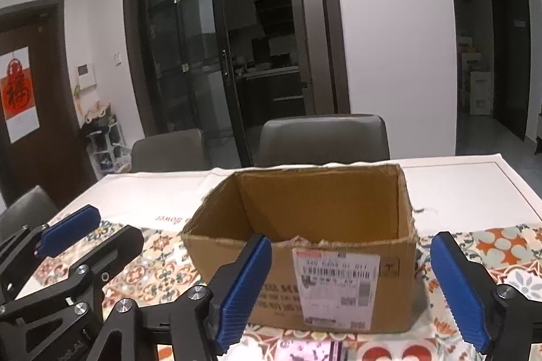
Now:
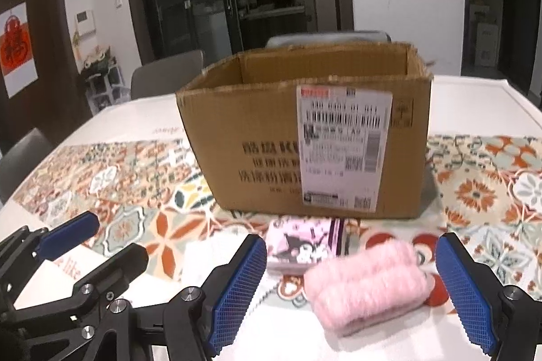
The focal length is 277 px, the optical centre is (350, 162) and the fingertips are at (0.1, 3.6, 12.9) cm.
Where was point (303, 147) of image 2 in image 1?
[302, 290]
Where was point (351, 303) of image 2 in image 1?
out of view
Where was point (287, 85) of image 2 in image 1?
[283, 246]
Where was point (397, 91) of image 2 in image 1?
[384, 253]
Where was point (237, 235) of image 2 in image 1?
[248, 346]
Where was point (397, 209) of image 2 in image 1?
[389, 326]
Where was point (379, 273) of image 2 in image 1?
out of view
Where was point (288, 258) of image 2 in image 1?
out of view
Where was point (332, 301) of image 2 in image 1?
out of view
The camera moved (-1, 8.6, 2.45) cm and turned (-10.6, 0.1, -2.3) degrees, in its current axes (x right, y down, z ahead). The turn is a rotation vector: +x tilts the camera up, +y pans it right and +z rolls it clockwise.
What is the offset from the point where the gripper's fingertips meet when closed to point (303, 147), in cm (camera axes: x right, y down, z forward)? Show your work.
Match in image 1: (302, 290)
Lens distortion: too large to triangulate
Estimated depth ≈ 23.5 cm
Right of the camera = (x − centre x) × depth / focal length = (303 − 350) × 23.5 / 277 = -4.0 cm
Down from the camera = (y − centre y) × depth / focal length = (147 − 162) × 23.5 / 277 = -1.3 cm
From the fingertips = (right, down, depth) − fingertips = (-4.0, -1.3, 23.5) − (0.1, 3.6, 12.9) = (-4.1, -4.9, 10.6) cm
Between the fingers? no
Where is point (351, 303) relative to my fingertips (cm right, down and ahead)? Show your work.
Match in image 1: out of view, so can't triangulate
Estimated depth ≈ 16.6 cm
Right of the camera ≈ 0.1 cm
Down from the camera ≈ 9.3 cm
From the fingertips = (right, down, depth) − fingertips = (0.1, 9.3, 16.6) − (0.1, 3.6, 12.9) = (0.0, 5.7, 3.7) cm
Between the fingers? no
